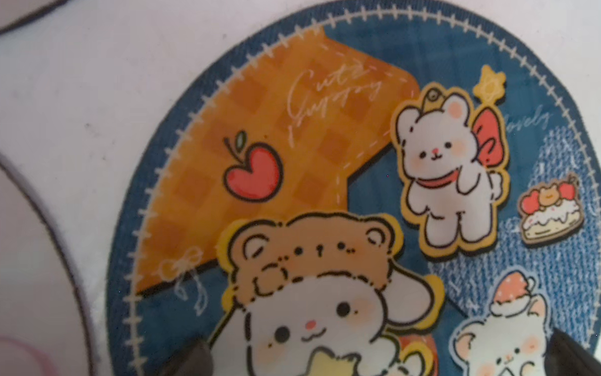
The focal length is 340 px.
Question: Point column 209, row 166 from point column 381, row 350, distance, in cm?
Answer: Around 7.9cm.

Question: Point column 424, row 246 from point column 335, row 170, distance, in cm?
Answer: Around 4.1cm.

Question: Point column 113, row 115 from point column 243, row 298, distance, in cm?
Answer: Around 6.0cm.

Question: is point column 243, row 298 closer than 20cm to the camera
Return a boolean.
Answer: True

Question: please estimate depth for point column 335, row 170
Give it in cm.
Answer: Around 10.9cm.

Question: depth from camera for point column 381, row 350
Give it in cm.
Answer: Around 11.6cm.

